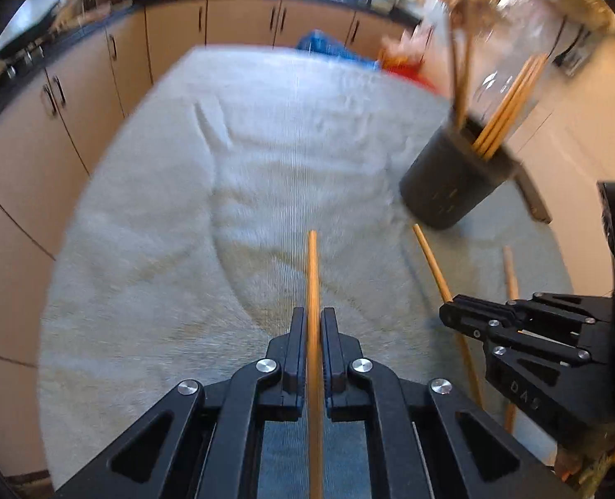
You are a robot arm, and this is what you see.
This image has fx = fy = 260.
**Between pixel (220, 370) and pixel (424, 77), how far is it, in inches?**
About 51.3 inches apart.

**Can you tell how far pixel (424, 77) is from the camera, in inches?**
Maybe 35.3 inches.

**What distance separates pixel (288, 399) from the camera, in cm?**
6.6 centimeters from the camera.

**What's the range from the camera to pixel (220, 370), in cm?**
Around 13.9 centimeters.

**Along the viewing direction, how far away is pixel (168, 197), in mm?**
That's 187 millimeters.

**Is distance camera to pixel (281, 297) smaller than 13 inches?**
yes

